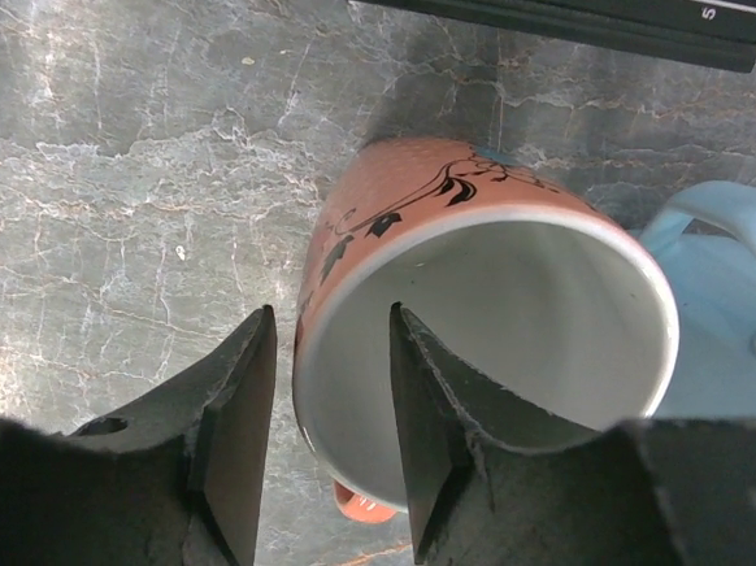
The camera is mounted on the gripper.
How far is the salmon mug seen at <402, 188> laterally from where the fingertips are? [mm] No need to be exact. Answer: right by 15
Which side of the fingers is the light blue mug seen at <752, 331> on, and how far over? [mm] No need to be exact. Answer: right by 106
